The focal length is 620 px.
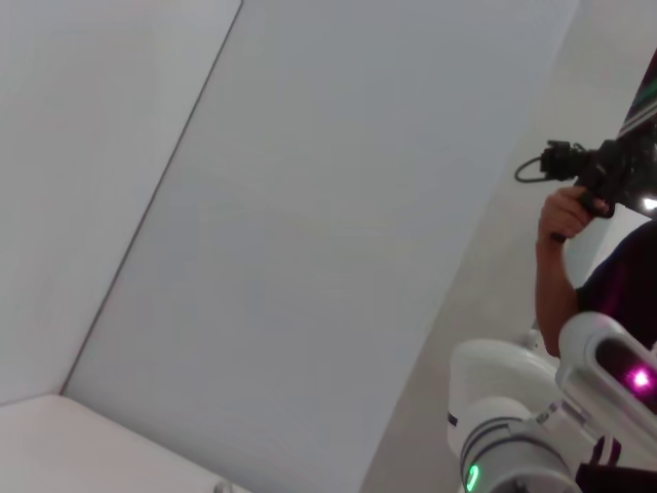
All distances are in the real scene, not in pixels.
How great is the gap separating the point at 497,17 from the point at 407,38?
11.0 centimetres

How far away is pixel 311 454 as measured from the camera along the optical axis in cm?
75.4

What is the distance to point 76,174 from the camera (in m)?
0.599

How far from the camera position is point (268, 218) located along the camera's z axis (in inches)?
30.31

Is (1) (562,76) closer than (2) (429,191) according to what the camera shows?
No

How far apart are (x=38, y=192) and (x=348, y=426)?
0.434 m

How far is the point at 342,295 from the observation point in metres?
0.761

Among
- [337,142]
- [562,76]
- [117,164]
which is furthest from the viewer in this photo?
[562,76]

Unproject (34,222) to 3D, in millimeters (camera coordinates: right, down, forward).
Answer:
(-259, -25, 569)

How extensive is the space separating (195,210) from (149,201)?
0.057 meters

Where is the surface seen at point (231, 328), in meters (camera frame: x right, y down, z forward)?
(-0.110, 0.096, 0.766)

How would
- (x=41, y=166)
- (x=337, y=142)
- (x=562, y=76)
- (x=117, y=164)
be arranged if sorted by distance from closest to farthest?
1. (x=41, y=166)
2. (x=117, y=164)
3. (x=337, y=142)
4. (x=562, y=76)

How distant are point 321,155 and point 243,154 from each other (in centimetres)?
9.7

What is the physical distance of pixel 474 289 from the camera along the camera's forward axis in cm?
168.3

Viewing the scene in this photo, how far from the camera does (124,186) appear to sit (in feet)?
2.293

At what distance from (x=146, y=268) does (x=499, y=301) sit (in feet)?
3.755

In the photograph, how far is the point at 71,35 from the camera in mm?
506

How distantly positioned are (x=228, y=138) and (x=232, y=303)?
0.673ft

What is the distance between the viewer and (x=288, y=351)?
0.761 metres

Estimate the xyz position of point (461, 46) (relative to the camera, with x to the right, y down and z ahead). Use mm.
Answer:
(169, -246, 763)

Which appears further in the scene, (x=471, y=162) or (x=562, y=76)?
(x=562, y=76)

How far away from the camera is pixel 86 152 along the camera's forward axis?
0.600 metres

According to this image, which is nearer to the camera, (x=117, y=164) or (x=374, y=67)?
(x=117, y=164)
